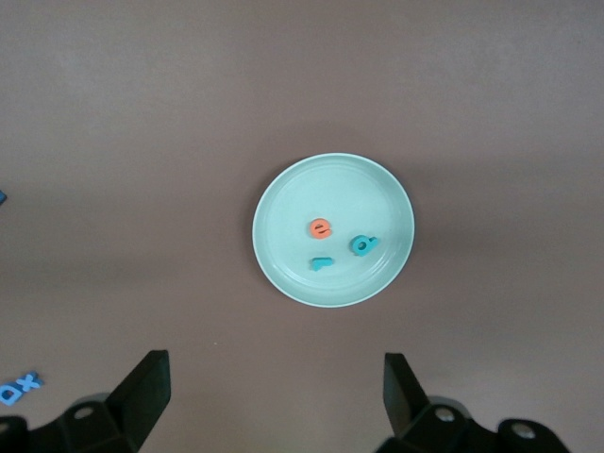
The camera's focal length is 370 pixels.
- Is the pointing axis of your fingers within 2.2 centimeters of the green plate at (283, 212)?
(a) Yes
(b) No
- b
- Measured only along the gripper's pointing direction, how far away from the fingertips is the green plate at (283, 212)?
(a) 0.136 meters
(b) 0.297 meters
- b
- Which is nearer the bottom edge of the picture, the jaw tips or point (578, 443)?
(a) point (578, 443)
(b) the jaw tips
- a
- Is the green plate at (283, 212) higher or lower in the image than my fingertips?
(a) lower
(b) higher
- b
